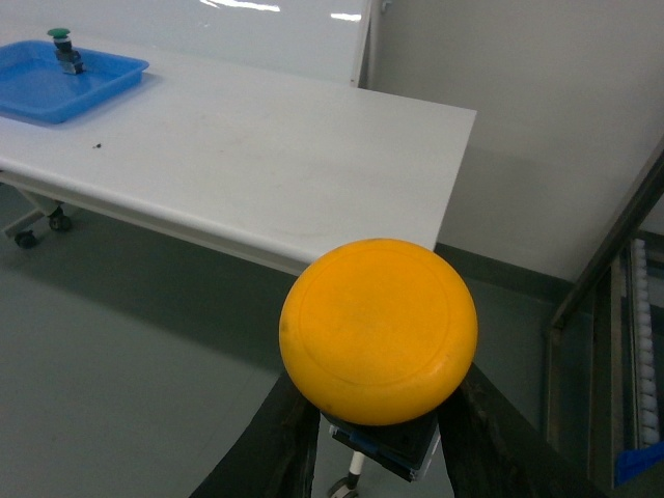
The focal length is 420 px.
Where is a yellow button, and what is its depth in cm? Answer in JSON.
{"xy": [379, 324], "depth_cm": 7.3}
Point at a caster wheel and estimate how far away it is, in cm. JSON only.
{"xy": [24, 239], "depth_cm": 146.1}
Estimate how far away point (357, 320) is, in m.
0.073
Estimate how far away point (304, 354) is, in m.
0.071
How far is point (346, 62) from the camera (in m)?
0.832
